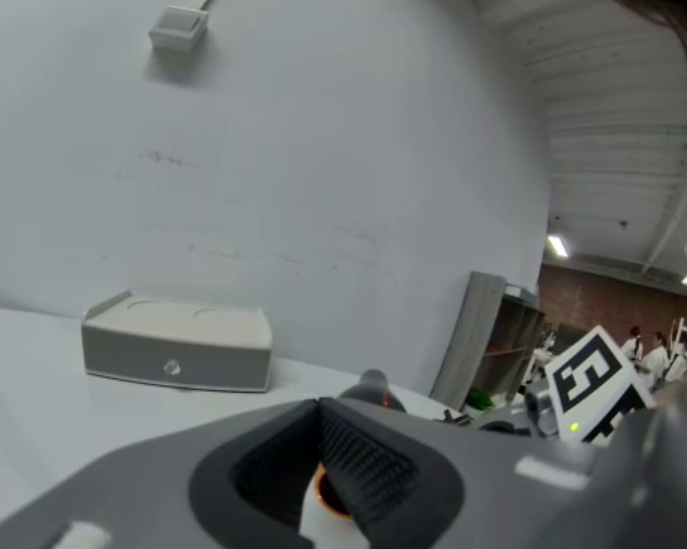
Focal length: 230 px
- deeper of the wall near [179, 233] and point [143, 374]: The wall near [179, 233]
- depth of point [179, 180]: 31.5 cm
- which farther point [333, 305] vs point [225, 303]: Point [333, 305]
